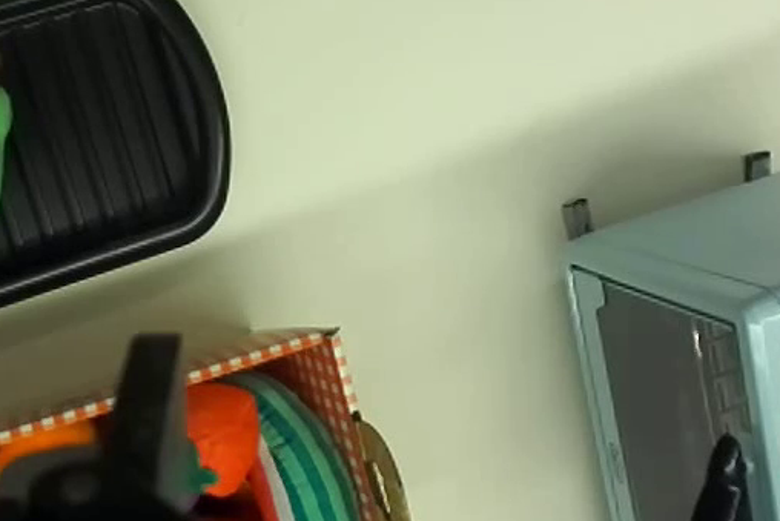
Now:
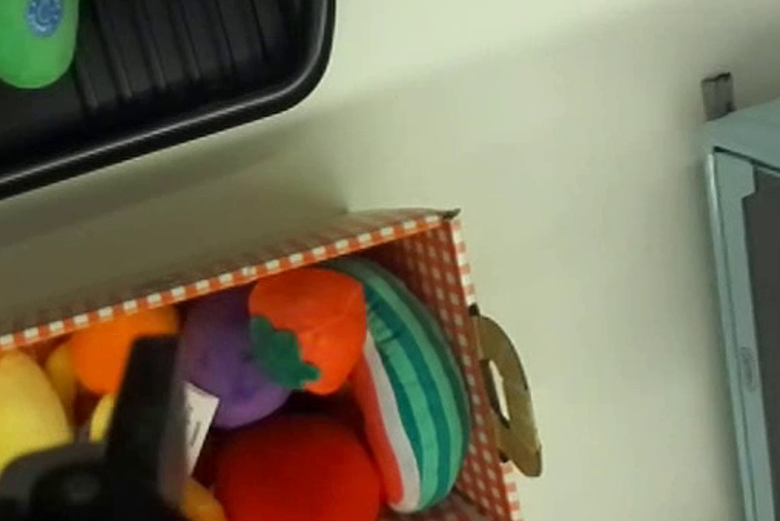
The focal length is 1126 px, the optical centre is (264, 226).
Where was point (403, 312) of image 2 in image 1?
[293, 420]
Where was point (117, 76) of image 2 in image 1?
[40, 216]
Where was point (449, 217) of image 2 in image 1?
[330, 334]
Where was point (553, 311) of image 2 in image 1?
[444, 415]
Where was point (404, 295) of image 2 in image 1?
[295, 405]
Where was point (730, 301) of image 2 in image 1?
[596, 402]
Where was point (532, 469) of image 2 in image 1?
out of view
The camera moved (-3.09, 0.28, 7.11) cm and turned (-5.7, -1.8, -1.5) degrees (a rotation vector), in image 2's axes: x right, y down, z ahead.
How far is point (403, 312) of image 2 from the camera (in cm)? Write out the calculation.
Same point in image 1: (293, 420)
Lens distortion: small
Without the rotation = (293, 420) rotated by (5.7, 1.8, 1.5) degrees = (324, 308)
Parallax in x = 324 − 403 = -79 px
Pixels from centre = 324 − 264 = 60 px
Depth = (focal length × move right − pixels from centre × move ahead) ÷ parallax = (1126 × (-3.09) − 60 × 7.11) ÷ (-79) = (-3479.34 − 426.6) ÷ (-79) = -3905.94 ÷ (-79) = 49.4 cm
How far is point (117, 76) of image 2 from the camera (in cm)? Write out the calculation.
Same point in image 1: (40, 216)
Lens distortion: small
Without the rotation = (40, 216) rotated by (5.7, 1.8, 1.5) degrees = (77, 98)
Parallax in x = 77 − 117 = -40 px
Pixels from centre = 77 − 264 = -187 px
Depth = (focal length × move right − pixels from centre × move ahead) ÷ parallax = (1126 × (-3.09) − (-187) × 7.11) ÷ (-40) = (-3479.34 − (-1329.57)) ÷ (-40) = -2149.77 ÷ (-40) = 53.7 cm
